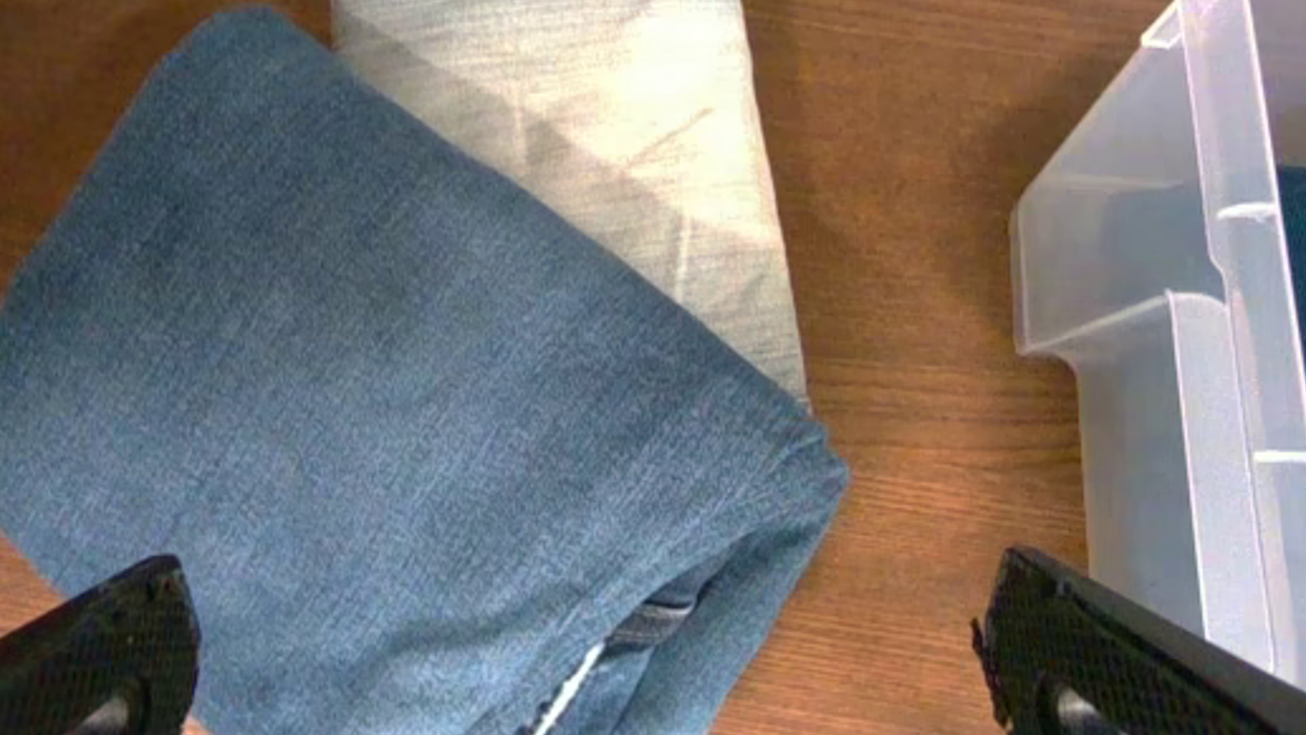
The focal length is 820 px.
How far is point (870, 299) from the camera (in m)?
0.305
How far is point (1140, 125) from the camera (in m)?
0.217
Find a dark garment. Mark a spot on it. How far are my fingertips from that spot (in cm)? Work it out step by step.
Where the fingertips would meet: at (590, 598), depth ≈ 9.5 cm
Dark garment: at (329, 382), depth ≈ 22.5 cm
Ahead = object depth − fingertip depth = 22.5 − 9.5 = 13.0 cm
Right of the fingertips ≈ -7.3 cm
Down from the fingertips ≈ -1.3 cm
Total distance = √(ahead² + right² + down²) = √(13.0² + (-7.3)² + (-1.3)²) = 15.0 cm
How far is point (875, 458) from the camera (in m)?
0.289
